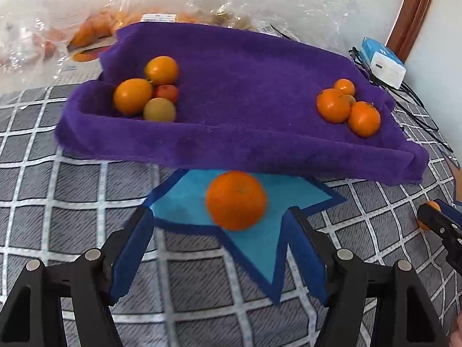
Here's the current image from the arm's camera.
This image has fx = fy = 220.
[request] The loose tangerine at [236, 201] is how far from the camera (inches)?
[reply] The depth is 5.1 in.
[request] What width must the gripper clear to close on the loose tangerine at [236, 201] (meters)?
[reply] roughly 0.037 m
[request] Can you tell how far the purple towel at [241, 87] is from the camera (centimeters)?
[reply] Maybe 24.0 cm.
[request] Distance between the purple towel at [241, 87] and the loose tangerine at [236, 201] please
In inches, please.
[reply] They're about 5.9 in apart.
